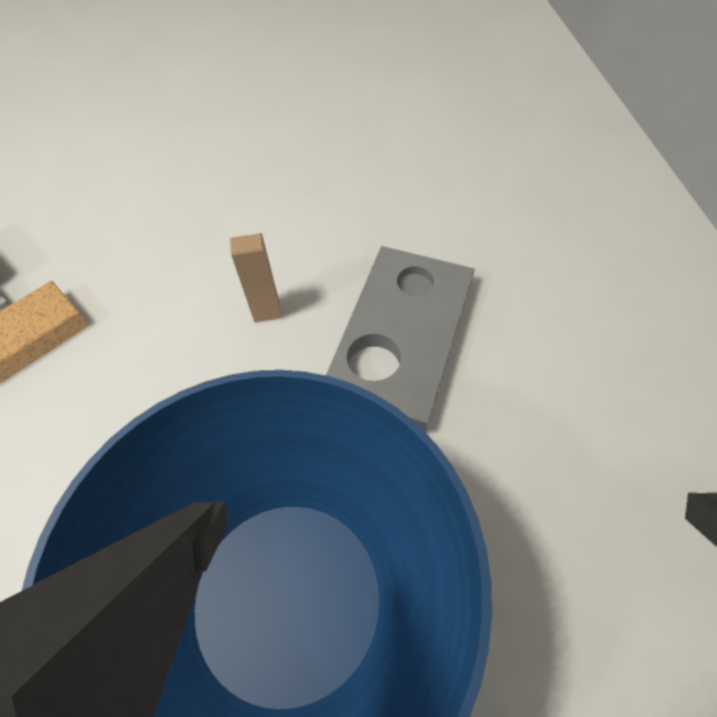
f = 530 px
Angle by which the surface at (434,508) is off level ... 70 deg
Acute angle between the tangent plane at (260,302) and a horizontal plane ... 90 deg
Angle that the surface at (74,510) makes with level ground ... 78 deg
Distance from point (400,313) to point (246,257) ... 0.08 m
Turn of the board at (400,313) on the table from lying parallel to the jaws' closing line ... 70 deg
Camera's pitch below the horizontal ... 60 deg
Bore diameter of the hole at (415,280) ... 0.02 m
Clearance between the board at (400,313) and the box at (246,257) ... 0.04 m
